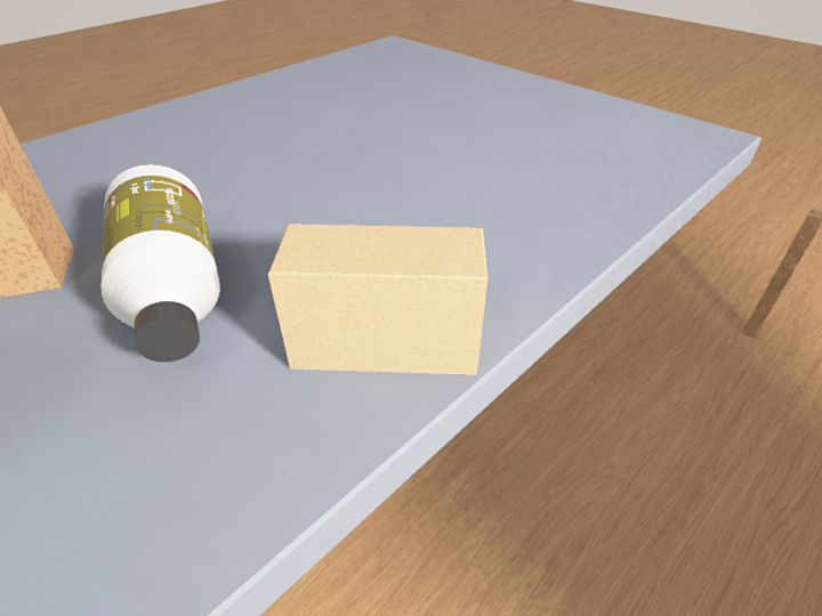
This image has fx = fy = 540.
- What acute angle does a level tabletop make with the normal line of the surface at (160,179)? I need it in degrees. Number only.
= 69
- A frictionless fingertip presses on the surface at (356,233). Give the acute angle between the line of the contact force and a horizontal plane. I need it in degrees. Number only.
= 90
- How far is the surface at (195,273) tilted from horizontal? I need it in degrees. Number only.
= 63
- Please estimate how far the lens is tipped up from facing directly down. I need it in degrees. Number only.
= 48
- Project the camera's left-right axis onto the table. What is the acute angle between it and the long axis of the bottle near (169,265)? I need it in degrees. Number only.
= 68
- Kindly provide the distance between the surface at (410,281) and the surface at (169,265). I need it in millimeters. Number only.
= 130
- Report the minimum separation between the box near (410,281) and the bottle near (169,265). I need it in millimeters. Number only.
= 42
